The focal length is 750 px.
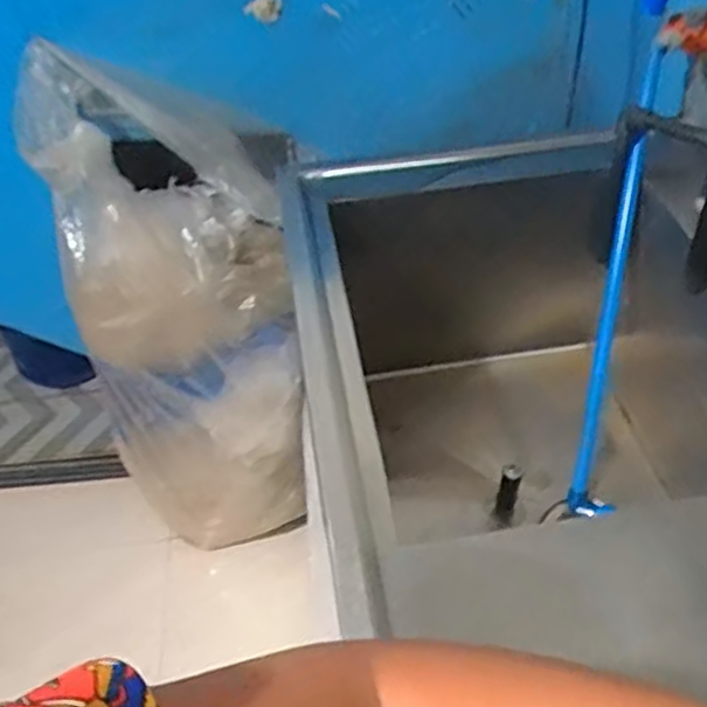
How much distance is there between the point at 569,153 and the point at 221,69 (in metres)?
0.510

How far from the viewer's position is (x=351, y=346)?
751 millimetres

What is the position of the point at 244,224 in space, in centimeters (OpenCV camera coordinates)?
(-16.2, -19.1, 111.2)

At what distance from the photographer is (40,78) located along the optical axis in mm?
844

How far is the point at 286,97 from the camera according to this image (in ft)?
3.915

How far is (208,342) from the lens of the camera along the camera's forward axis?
1.062m

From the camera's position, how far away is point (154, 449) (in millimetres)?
1280

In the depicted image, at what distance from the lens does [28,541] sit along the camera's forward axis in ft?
4.978

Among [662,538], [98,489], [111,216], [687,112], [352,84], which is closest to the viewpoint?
[662,538]

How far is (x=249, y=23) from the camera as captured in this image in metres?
1.010

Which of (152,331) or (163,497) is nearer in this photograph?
(152,331)

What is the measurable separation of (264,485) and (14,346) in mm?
687

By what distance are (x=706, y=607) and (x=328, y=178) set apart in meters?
0.629

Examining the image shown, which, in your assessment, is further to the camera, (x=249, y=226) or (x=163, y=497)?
(x=163, y=497)

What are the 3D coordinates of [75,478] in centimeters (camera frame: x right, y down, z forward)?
(-58.8, 26.4, 158.8)

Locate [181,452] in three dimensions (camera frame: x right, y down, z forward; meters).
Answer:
(-0.291, 0.168, 1.268)

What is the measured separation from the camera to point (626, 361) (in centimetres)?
111.2

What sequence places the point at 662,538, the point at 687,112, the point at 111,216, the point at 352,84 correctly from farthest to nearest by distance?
the point at 352,84, the point at 687,112, the point at 111,216, the point at 662,538

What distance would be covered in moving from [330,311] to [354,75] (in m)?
0.561

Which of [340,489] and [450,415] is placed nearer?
[340,489]

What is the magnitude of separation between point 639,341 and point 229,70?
725 millimetres

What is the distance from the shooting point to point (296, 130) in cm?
126.1

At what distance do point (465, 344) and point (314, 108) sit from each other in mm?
463
